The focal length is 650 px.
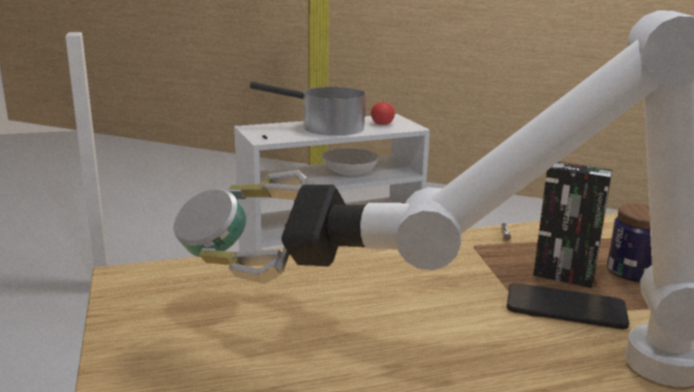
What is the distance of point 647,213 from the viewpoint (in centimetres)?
95.1

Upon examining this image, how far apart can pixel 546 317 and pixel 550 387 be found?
153 mm

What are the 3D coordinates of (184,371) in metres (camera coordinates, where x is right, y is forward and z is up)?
(-0.183, 0.740, -0.197)

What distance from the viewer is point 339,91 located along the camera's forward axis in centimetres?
215.7

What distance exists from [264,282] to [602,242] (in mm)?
638

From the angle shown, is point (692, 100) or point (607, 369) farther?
point (607, 369)

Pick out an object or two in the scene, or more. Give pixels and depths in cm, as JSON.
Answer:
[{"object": "can", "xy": [210, 221], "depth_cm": 78.6}, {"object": "phone", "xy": [567, 305], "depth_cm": 87.6}, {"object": "box", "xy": [571, 223], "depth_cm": 92.4}, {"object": "jar", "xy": [630, 242], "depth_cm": 94.4}]

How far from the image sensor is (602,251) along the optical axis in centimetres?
106.1

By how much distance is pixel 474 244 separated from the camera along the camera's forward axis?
3.539ft

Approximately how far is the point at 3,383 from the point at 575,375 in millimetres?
1972

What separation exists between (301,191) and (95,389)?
1.006 feet

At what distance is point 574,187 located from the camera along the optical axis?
0.906 metres

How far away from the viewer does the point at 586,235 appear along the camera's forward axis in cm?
91.9

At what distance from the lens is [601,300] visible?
0.890 m

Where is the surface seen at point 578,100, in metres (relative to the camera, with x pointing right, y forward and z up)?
(0.230, 0.640, 0.094)

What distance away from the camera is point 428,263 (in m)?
0.669

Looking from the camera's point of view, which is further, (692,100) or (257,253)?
(257,253)
